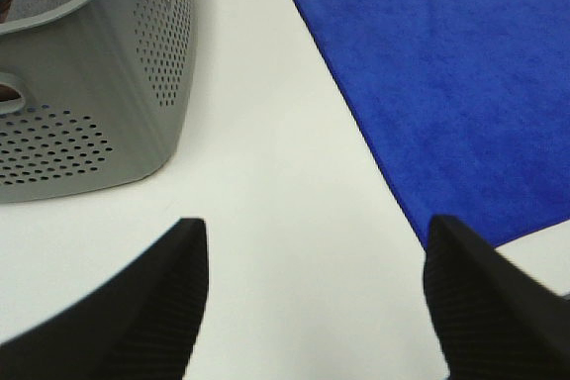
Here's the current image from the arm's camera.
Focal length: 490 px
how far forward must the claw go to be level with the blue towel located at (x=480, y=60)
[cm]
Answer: 40.2
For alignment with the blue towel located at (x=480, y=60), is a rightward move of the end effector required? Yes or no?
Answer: Yes.
